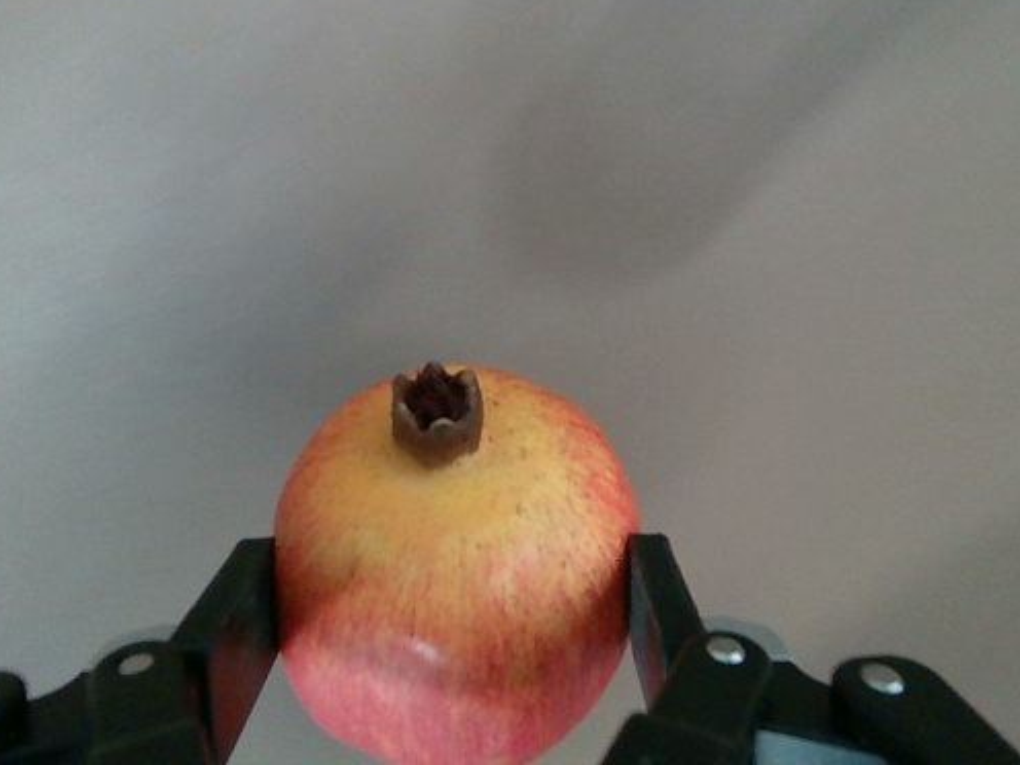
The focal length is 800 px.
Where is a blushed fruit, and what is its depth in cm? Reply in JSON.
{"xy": [455, 513], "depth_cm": 12.7}
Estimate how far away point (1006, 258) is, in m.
0.286
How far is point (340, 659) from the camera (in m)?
0.124
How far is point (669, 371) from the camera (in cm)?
29.9
